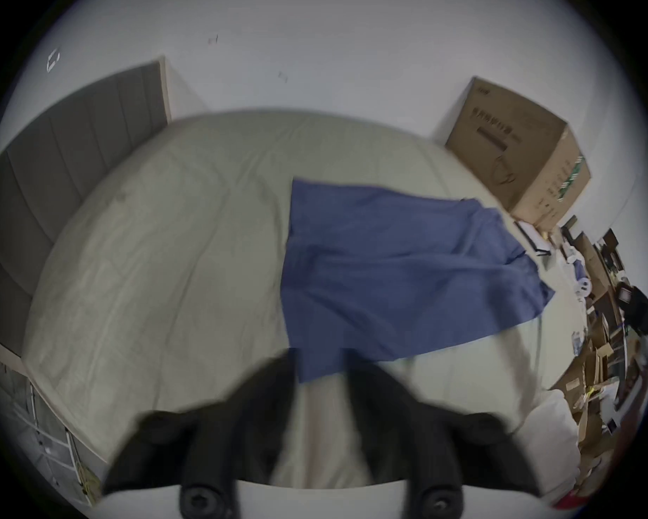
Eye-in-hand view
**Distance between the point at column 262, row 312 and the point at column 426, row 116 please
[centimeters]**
Approximately 117.6 centimeters.

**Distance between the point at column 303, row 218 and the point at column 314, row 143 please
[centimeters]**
Approximately 32.3 centimeters.

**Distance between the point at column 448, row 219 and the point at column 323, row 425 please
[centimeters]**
Approximately 45.0 centimeters.

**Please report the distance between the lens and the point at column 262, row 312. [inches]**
Maybe 8.4 inches.

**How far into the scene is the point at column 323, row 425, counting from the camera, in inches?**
6.0 inches or so.

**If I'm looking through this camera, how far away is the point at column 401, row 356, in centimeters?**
Around 20.0 centimeters.

